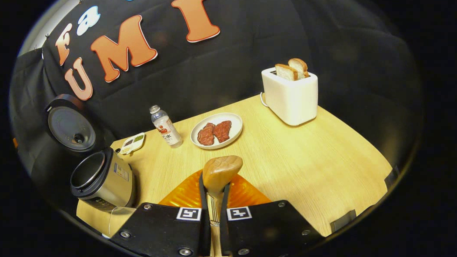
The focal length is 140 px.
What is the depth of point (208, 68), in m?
0.651
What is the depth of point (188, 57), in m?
0.617
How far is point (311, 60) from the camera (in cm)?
61.1
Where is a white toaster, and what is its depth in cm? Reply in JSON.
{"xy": [291, 95], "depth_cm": 33.6}
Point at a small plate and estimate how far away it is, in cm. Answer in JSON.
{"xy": [220, 117], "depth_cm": 59.5}
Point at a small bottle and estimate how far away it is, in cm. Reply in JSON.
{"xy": [161, 121], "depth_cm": 47.6}
